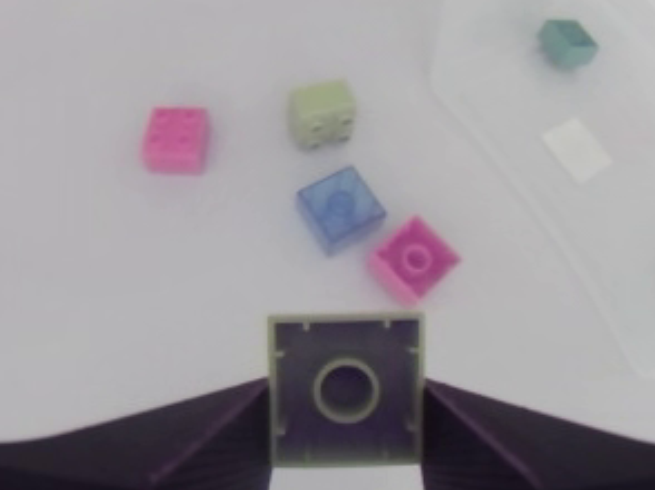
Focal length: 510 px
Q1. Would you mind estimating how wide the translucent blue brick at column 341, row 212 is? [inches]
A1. My estimate is 1.3in.

